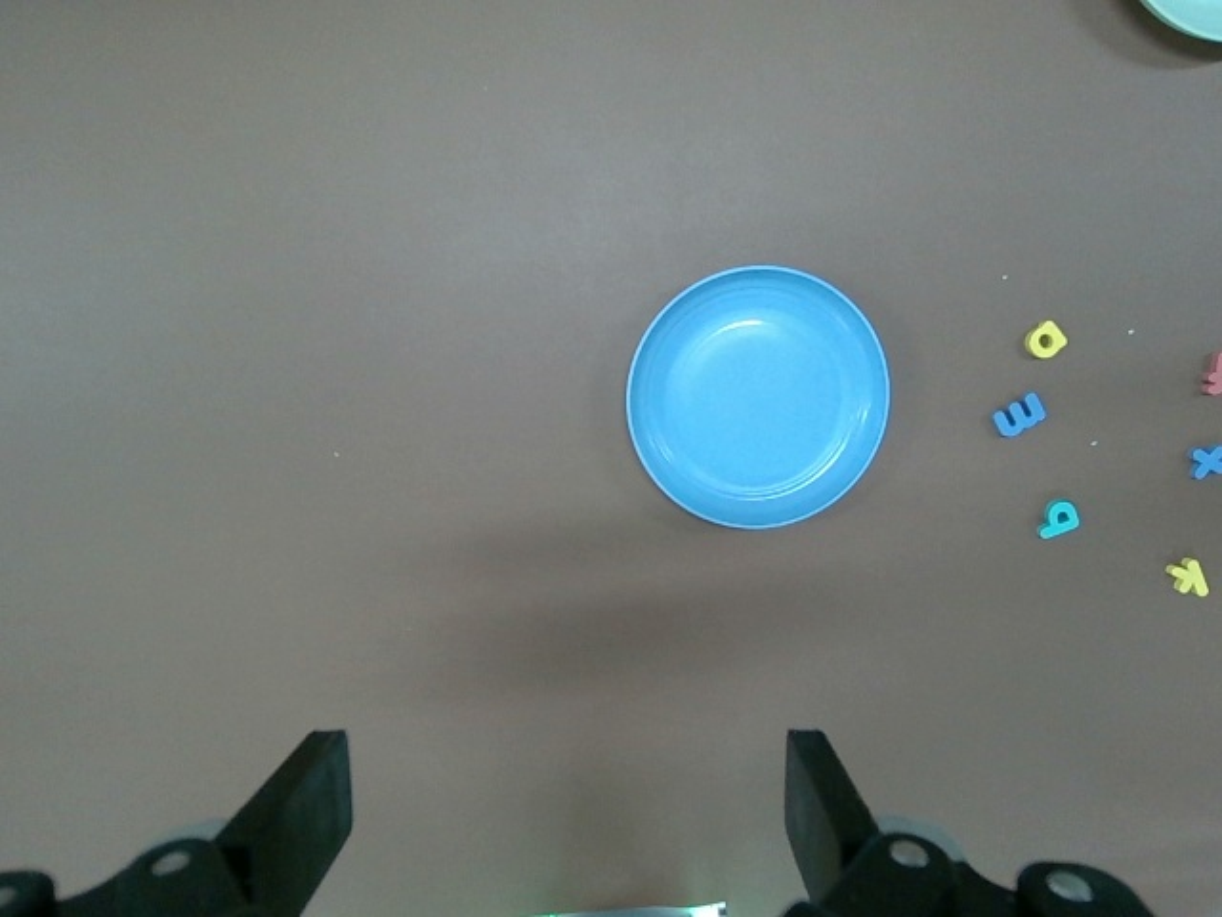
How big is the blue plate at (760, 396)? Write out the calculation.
True span ≈ 19.9 cm
Edges: (663, 491), (852, 302)
Apparent span = sqrt((852 - 663)^2 + (491 - 302)^2) = 267 px
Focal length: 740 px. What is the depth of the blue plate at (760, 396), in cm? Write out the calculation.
Depth = focal length * true span / apparent span = 740 * 19.9 / 267 = 55.2 cm
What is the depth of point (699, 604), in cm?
60.7
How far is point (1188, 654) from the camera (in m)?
0.607
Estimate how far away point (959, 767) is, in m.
0.626
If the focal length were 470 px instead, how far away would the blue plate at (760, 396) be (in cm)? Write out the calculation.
Depth = focal length * true span / apparent span = 470 * 19.9 / 267 = 35.0 cm
